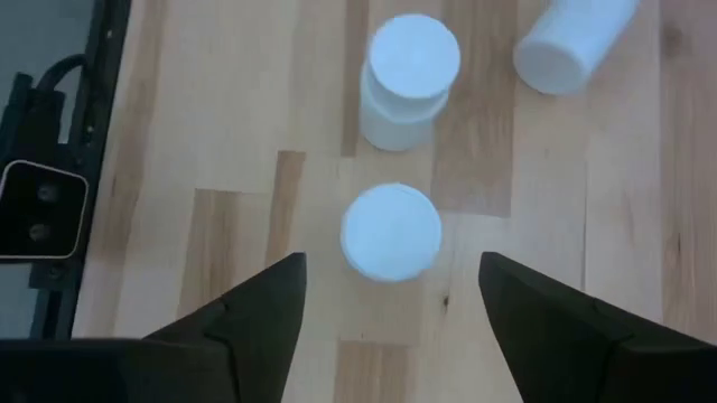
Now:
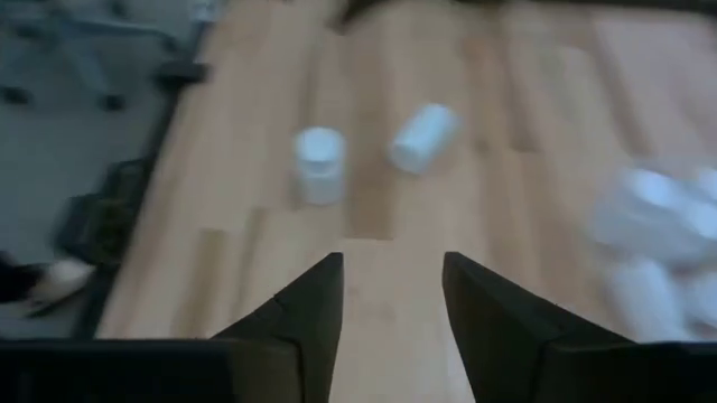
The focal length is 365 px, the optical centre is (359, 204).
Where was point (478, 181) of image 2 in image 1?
[662, 110]
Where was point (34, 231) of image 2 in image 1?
hidden
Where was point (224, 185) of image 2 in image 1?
[229, 107]
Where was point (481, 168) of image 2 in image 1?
[669, 84]
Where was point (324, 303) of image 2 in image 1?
on the gripper
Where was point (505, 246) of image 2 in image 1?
[694, 232]
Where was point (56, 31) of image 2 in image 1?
out of view
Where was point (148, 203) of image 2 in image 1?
[108, 139]
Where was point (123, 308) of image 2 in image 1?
[97, 316]
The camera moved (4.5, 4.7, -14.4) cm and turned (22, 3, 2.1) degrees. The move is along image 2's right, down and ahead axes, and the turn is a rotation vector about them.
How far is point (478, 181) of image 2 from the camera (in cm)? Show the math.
In image 1: (662, 110)
Lens distortion: small
Without the rotation = (662, 110) rotated by (-22, -3, -2.1) degrees = (623, 243)
Disparity in x = 623 − 478 = 145 px
Pixels from centre = 623 − 359 = 264 px
Depth = (focal length × move right − pixels from centre × move ahead) / disparity = (365 × 4.5 − 264 × (-14.4)) / 145 = (1642.5 − (-3801.6)) / 145 = 5444.1 / 145 = 37.5 cm
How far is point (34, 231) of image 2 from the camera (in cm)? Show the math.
In image 1: hidden, so can't triangulate
Depth ≈ 122.3 cm
